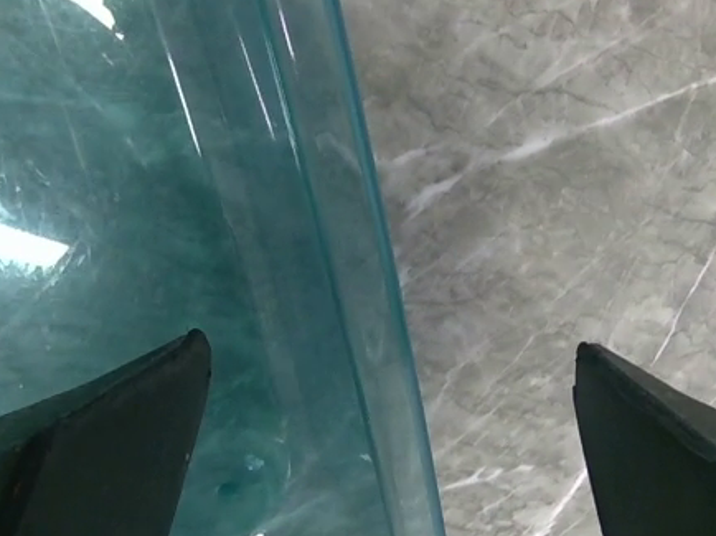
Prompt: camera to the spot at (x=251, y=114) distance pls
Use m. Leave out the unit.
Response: 0.201

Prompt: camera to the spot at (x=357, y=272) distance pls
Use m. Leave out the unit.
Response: 0.228

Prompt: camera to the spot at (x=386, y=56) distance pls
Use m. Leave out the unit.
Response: 0.204

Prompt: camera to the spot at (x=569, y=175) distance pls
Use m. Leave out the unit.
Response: 0.234

